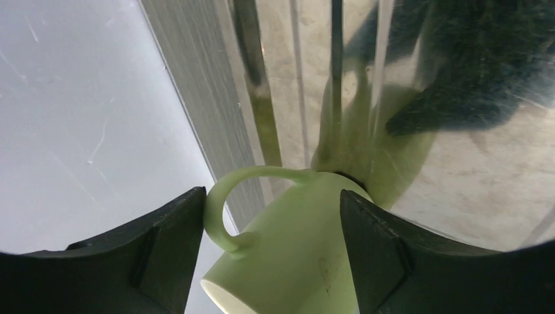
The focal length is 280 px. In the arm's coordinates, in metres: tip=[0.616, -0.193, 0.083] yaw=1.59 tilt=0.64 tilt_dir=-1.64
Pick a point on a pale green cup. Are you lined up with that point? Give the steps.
Pale green cup: at (280, 273)
Going straight down, the gripper lands at: (272, 192)
Offset right in the picture ≈ 0.027 m
Offset up in the picture ≈ -0.005 m
Picture right, in the arm's axes = (cos(yaw), sin(yaw)) = (cos(1.59), sin(1.59)) = (-0.019, 1.000)
Picture up, in the arm's axes = (-sin(yaw), cos(yaw)) = (-1.000, -0.019)
Move = offset right * picture right + offset up * picture up = 0.027 * (-0.019, 1.000) + (-0.005) * (-1.000, -0.019) = (0.004, 0.027) m
New position = tip + move = (0.616, -0.193) + (0.004, 0.027) = (0.620, -0.166) m
Length of the move = sqrt(0.004^2 + 0.027^2) = 0.027 m
Lined up (within 0.02 m)? 0.027 >= 0.02, so no
